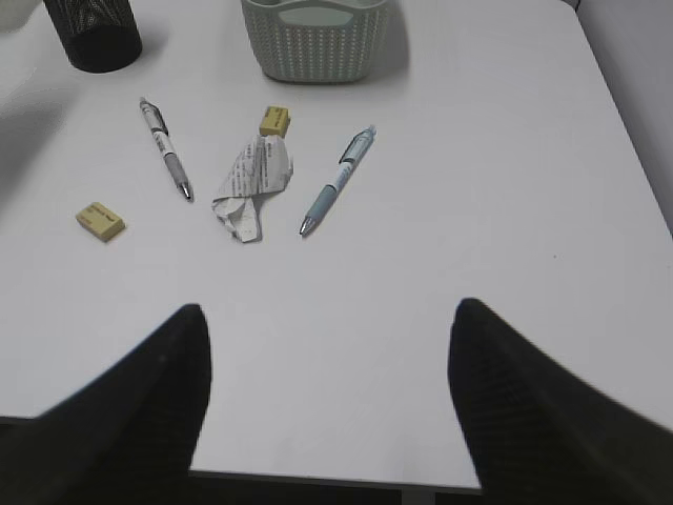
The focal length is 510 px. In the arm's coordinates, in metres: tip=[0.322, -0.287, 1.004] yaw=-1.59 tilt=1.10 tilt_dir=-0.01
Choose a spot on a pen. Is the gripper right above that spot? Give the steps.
Pen: at (363, 141)
Spot straight below the gripper: below the image
Error right in the image: about 0.031 m
Error up in the image: about 0.306 m
Image right, in the arm's axes = (cos(yaw), sin(yaw)) = (cos(-1.59), sin(-1.59)) = (-0.019, -1.000)
Image up, in the arm's axes = (-sin(yaw), cos(yaw)) = (1.000, -0.019)
Move = error right * image right + error up * image up = 0.031 * (-0.019, -1.000) + 0.306 * (1.000, -0.019) = (0.305, -0.037) m
Goal = tip + move = (0.322, -0.287) + (0.305, -0.037) = (0.627, -0.324) m
Length of the move = sqrt(0.305^2 + (-0.037)^2) = 0.307 m
Lined up (within 0.02 m)? 0.307 >= 0.02, so no
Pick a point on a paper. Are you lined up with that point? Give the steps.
Paper: at (263, 167)
Spot straight below the gripper: below the image
Error right in the image: about -0.055 m
Error up in the image: about 0.255 m
Image right, in the arm's axes = (cos(yaw), sin(yaw)) = (cos(-1.59), sin(-1.59)) = (-0.019, -1.000)
Image up, in the arm's axes = (-sin(yaw), cos(yaw)) = (1.000, -0.019)
Move = error right * image right + error up * image up = -0.055 * (-0.019, -1.000) + 0.255 * (1.000, -0.019) = (0.256, 0.050) m
Goal = tip + move = (0.322, -0.287) + (0.256, 0.050) = (0.578, -0.237) m
Length of the move = sqrt(0.256^2 + 0.050^2) = 0.261 m
Lined up (within 0.02 m)? 0.261 >= 0.02, so no
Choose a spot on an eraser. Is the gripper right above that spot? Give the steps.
Eraser: at (97, 218)
Spot straight below the gripper: below the image
Error right in the image: about -0.183 m
Error up in the image: about 0.212 m
Image right, in the arm's axes = (cos(yaw), sin(yaw)) = (cos(-1.59), sin(-1.59)) = (-0.019, -1.000)
Image up, in the arm's axes = (-sin(yaw), cos(yaw)) = (1.000, -0.019)
Move = error right * image right + error up * image up = -0.183 * (-0.019, -1.000) + 0.212 * (1.000, -0.019) = (0.215, 0.179) m
Goal = tip + move = (0.322, -0.287) + (0.215, 0.179) = (0.537, -0.108) m
Length of the move = sqrt(0.215^2 + 0.179^2) = 0.280 m
Lined up (within 0.02 m)? 0.280 >= 0.02, so no
